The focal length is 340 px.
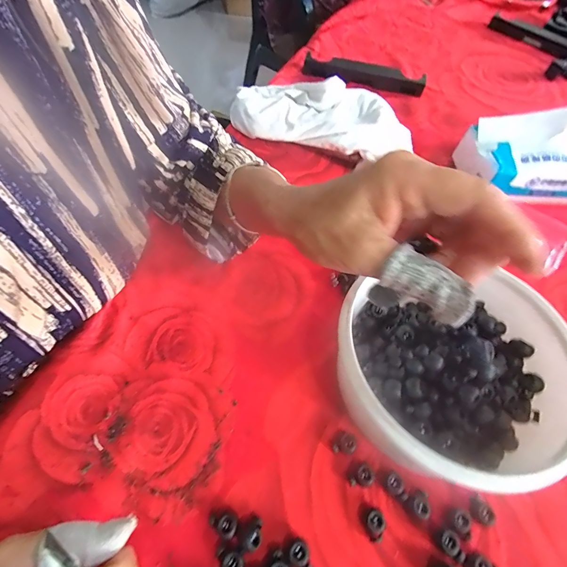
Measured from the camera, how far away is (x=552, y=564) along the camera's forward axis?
0.739 feet

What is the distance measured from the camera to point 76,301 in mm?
257

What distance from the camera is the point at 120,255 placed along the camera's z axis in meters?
0.283

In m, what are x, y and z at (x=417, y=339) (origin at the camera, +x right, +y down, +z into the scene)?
(0.107, 0.045, 0.272)

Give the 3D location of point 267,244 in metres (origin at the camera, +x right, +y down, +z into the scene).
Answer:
(-0.017, -0.041, 0.357)

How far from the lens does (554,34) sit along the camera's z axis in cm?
67.8

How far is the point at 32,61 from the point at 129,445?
9.63 inches

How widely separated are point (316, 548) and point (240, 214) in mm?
243

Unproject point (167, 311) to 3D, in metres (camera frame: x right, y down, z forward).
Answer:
(-0.103, 0.025, 0.304)

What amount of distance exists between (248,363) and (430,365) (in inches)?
5.58

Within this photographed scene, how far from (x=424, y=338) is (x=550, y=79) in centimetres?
66.3

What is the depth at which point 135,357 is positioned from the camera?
0.916ft

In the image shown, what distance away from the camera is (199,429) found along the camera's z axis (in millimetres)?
257

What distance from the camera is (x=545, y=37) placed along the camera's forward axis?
0.674 metres

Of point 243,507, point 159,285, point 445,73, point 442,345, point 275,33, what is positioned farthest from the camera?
point 275,33

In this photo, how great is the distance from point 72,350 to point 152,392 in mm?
72

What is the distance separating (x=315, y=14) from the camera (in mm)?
803

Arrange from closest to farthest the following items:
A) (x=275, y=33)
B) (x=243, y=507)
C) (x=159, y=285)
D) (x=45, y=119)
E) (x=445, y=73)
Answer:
(x=45, y=119), (x=243, y=507), (x=159, y=285), (x=445, y=73), (x=275, y=33)

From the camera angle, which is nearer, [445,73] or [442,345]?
[442,345]

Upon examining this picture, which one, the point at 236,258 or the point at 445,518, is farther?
the point at 236,258

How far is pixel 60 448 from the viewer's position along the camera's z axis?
23.5 centimetres

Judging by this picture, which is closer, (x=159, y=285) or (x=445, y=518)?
(x=445, y=518)
